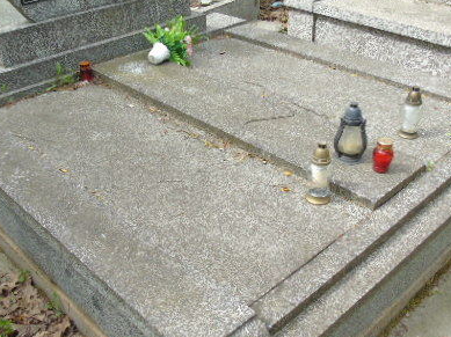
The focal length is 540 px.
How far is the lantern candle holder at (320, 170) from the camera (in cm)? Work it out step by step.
Opposite edges: (319, 142), (318, 204)
Physical size ≈ 20.4 cm
Size in pixels = √((319 - 318)² + (204 - 142)²) = 62 px
Distance = focal length · physical size / size in pixels = 540 · 20.4 / 62 = 177.7 cm
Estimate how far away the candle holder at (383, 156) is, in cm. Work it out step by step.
Opposite edges: (383, 138), (383, 174)
Physical size ≈ 13.0 cm
Size in pixels = 174 - 138 = 36 px
Distance = focal length · physical size / size in pixels = 540 · 13.0 / 36 = 195.0 cm
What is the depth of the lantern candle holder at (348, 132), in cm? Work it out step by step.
Opposite edges: (351, 102), (351, 162)
Physical size ≈ 21.3 cm
Size in pixels = 162 - 102 = 60 px
Distance = focal length · physical size / size in pixels = 540 · 21.3 / 60 = 191.7 cm
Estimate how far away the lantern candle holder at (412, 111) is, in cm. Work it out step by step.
Opposite edges: (415, 86), (408, 137)
Physical size ≈ 19.9 cm
Size in pixels = √((415 - 408)² + (137 - 86)²) = 51 px
Distance = focal length · physical size / size in pixels = 540 · 19.9 / 51 = 210.7 cm
